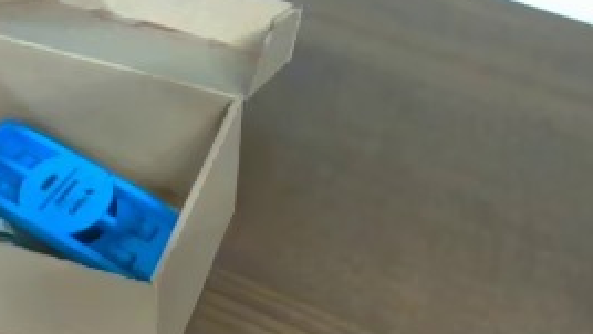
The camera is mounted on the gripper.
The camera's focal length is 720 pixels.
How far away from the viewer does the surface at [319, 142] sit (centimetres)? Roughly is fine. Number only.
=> 53
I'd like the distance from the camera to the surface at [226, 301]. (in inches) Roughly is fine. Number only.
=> 17
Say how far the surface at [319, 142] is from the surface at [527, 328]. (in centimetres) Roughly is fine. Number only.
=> 19
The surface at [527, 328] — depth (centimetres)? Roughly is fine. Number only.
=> 44
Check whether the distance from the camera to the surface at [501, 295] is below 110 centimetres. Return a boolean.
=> true
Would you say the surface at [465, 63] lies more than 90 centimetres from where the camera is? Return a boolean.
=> false
